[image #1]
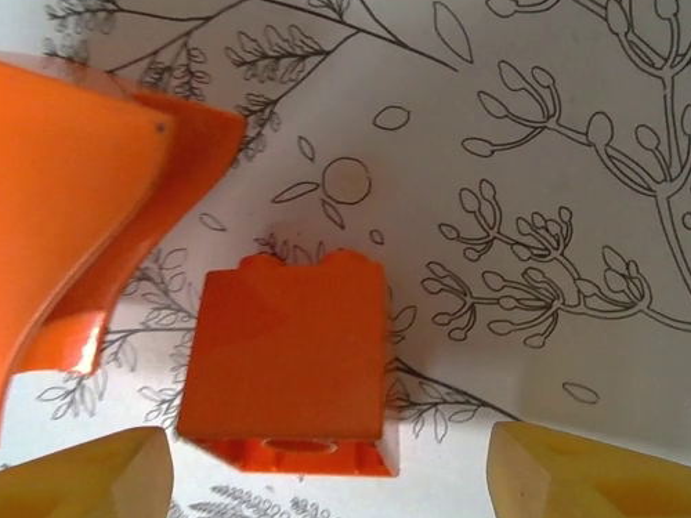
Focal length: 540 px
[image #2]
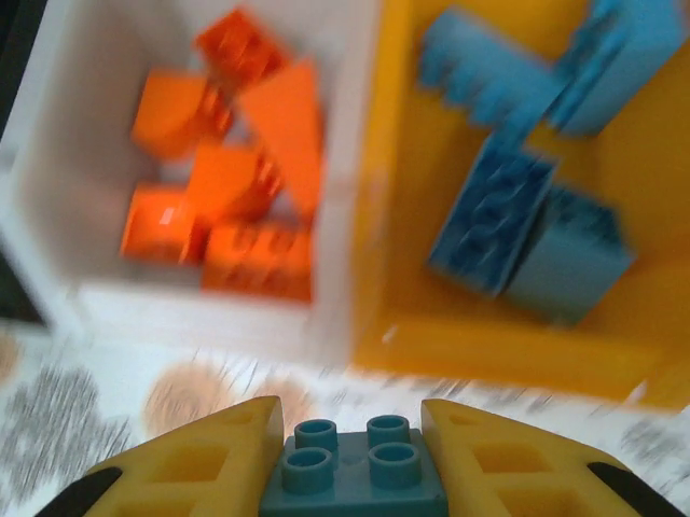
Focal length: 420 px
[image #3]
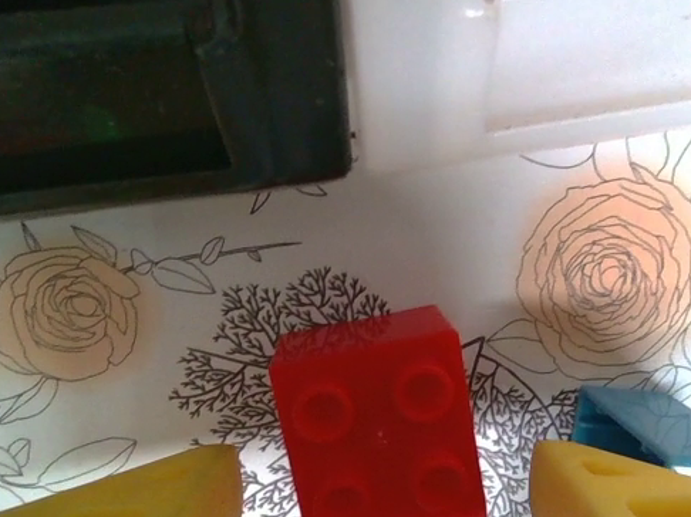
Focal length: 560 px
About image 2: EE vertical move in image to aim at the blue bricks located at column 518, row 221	Up.
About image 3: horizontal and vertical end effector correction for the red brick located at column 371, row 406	Left: 0.1 inches, up: 0.5 inches.
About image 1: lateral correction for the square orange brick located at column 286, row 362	Left: 0.3 inches.
